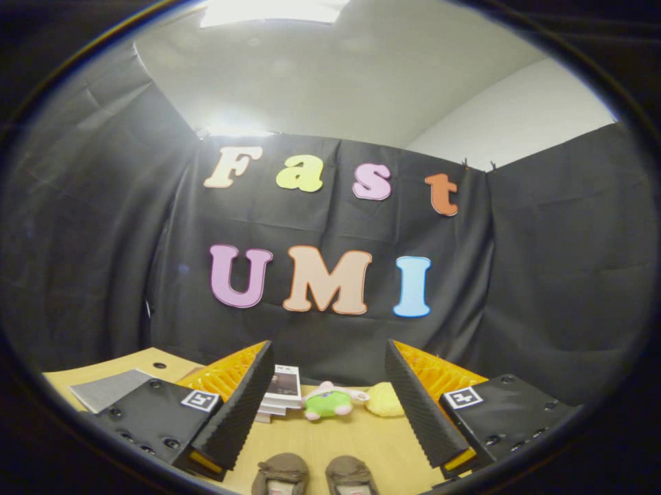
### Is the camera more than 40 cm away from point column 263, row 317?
Yes.

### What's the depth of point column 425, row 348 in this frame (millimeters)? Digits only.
888

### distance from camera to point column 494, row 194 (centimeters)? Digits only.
114.6

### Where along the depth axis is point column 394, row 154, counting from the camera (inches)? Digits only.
49.0

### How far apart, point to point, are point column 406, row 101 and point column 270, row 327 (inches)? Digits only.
120.7

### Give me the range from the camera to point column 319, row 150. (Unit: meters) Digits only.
1.215

